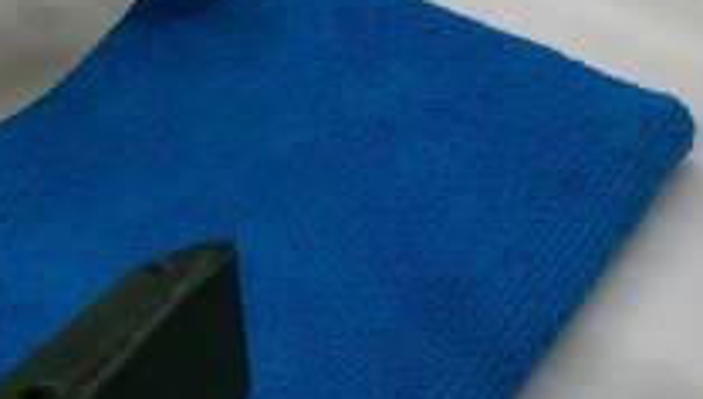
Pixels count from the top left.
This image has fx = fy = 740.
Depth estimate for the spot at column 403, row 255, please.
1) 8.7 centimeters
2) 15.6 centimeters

2)

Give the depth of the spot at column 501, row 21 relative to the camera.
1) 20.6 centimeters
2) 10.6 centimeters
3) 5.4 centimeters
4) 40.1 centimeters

1)

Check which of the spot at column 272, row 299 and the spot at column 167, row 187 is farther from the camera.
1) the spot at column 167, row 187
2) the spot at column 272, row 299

1)

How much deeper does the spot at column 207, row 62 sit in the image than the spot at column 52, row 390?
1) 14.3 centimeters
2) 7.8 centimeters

1)

